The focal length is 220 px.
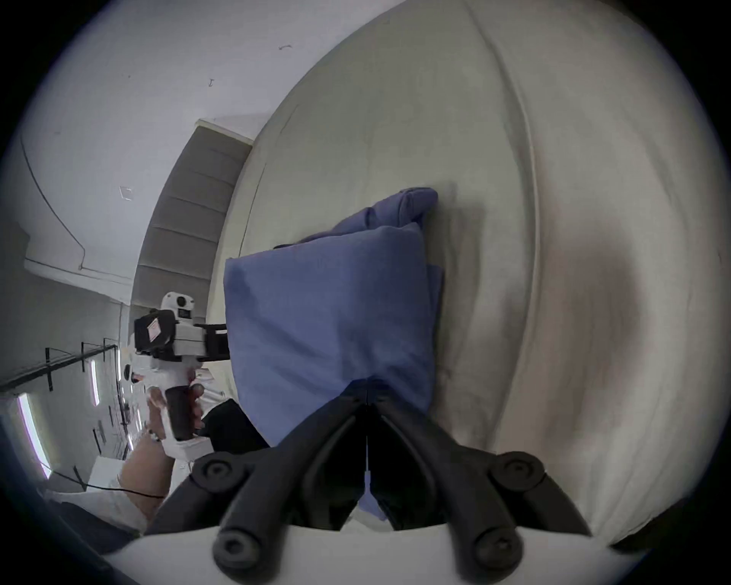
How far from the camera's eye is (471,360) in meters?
0.087

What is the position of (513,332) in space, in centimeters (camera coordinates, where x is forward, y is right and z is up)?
(7.6, 6.2, -1.7)

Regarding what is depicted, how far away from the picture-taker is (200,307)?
719mm

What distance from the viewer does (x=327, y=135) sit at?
22.5 cm

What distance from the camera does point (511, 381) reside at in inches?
2.86

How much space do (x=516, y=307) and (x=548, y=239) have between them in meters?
0.034

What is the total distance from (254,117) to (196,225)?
64.9 centimetres

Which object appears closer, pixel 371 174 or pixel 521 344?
pixel 521 344

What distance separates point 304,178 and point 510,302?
0.841ft

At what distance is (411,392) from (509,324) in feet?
0.188

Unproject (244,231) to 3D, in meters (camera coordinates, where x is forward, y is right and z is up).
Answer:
(0.404, -0.257, 0.131)

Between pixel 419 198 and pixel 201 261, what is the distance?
0.956 m

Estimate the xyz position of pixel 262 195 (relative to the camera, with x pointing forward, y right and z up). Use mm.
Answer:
(369, -205, 193)

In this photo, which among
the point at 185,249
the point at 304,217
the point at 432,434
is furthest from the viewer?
the point at 185,249

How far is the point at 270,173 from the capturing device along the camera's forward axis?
372mm

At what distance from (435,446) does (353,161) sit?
0.680ft

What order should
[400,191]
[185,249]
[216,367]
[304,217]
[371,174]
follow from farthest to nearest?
[185,249], [216,367], [304,217], [371,174], [400,191]

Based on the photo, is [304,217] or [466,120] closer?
[466,120]

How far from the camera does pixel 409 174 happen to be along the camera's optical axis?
12.7 cm

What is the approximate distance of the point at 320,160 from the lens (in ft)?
0.722

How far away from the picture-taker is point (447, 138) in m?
0.110

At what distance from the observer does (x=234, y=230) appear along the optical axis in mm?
514
